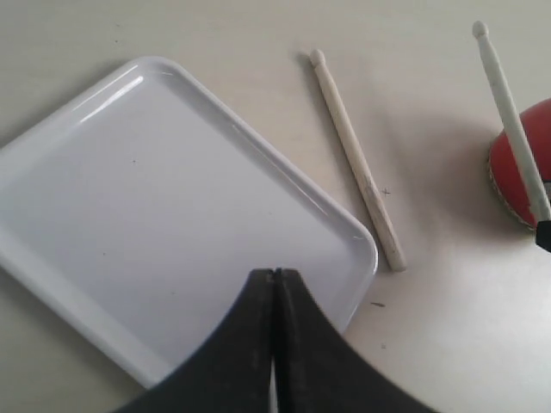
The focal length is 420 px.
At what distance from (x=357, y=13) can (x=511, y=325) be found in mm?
358

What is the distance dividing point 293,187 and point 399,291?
126 mm

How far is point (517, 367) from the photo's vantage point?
37.6 cm

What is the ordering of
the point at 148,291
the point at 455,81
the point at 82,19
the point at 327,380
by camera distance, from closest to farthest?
1. the point at 327,380
2. the point at 148,291
3. the point at 82,19
4. the point at 455,81

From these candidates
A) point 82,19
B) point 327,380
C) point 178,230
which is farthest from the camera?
point 82,19

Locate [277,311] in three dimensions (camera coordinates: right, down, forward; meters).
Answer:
(0.001, 0.028, 0.095)

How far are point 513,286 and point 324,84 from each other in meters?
0.267

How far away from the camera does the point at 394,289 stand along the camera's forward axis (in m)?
0.360

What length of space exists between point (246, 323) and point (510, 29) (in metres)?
0.652

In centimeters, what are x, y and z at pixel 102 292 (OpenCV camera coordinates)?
(-11.1, 6.8, 27.6)

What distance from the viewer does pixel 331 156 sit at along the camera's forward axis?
391 mm

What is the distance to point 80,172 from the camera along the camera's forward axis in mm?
301

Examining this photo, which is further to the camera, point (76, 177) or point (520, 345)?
point (520, 345)

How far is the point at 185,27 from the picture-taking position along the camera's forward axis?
386mm

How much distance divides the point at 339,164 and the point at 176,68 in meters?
0.167

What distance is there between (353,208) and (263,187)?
3.41 inches

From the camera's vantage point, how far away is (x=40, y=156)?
0.295m

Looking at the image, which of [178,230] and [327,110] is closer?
[178,230]

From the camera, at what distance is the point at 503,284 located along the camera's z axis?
407mm

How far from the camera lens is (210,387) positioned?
64mm

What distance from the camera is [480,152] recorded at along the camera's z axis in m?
0.469

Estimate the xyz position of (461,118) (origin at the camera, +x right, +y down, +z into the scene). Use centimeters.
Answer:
(21.0, -7.7, 47.9)

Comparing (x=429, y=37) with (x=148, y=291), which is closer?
(x=148, y=291)
